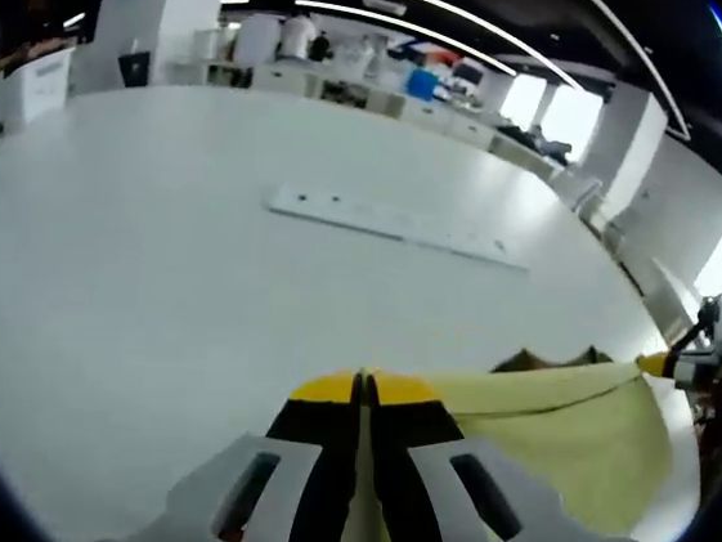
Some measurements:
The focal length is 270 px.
Say the depth of the yellow-green garment at [557, 431].
(A) 8.8cm (B) 12.4cm
(B)
Which object, pixel [472, 223] or the white table at [197, 290], has more distance to the camera?
(A) the white table at [197, 290] (B) pixel [472, 223]
(B)
Of the two, the long white strip at [390, 223] and pixel [282, 67], which one is farther back?
(A) the long white strip at [390, 223] (B) pixel [282, 67]
(B)
